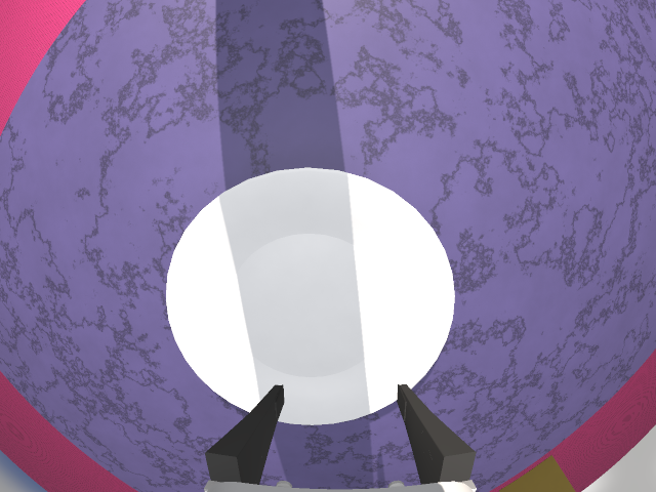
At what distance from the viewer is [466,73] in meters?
0.24

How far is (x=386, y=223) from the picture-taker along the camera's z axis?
0.857ft

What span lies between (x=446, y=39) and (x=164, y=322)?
1.259 feet

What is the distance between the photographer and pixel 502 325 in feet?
1.03

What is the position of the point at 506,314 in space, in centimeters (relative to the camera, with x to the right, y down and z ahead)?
(19.6, 7.5, 31.0)

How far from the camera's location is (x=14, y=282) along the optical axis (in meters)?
0.28

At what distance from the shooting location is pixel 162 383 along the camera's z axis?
322 millimetres

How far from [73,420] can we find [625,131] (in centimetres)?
88.4

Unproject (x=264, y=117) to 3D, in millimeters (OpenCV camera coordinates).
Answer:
(-52, -105, 246)

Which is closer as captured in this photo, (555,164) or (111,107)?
(111,107)

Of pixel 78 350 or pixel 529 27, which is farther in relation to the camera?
pixel 78 350

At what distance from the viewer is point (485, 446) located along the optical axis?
1.251ft

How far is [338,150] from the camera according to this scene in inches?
10.11

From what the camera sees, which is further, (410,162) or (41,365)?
(41,365)

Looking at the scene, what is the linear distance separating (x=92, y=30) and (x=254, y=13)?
0.564ft

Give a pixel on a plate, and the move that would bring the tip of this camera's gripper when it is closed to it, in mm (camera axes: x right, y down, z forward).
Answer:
(310, 294), offset (-23, -39, 122)

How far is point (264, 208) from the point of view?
25.5 cm

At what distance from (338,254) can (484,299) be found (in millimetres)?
162
